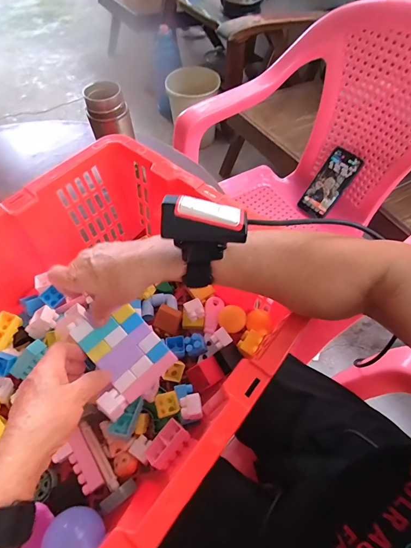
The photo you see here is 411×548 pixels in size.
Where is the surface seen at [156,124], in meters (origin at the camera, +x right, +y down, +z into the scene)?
(-0.243, -0.749, 1.628)

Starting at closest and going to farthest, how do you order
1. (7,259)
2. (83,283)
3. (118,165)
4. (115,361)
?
(83,283) < (115,361) < (7,259) < (118,165)

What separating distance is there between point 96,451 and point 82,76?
1840 millimetres

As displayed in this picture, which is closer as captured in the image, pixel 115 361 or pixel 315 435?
pixel 115 361

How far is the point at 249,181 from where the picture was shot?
2.768ft

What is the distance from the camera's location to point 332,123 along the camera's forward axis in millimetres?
731

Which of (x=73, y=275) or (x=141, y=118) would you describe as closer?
(x=73, y=275)

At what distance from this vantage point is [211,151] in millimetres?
1476

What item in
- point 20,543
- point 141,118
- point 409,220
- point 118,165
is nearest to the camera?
point 20,543

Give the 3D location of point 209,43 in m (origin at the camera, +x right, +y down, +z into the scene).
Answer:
(0.019, -1.118, 1.577)

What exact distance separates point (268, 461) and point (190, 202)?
401mm

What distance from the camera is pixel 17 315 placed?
0.44 meters

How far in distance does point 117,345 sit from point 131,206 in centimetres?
22.7

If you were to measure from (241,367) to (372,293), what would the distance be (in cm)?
12.7

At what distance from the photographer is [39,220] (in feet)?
1.32

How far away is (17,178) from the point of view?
0.64 meters

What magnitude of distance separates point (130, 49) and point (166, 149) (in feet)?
3.71

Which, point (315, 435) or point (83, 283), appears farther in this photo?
point (315, 435)

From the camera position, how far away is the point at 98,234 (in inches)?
19.38

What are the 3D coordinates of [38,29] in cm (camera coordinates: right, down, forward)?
(-93.3, -136.4, 183.0)

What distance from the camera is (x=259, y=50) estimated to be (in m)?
1.56

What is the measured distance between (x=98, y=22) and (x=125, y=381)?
2.19 meters

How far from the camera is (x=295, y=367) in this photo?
501mm
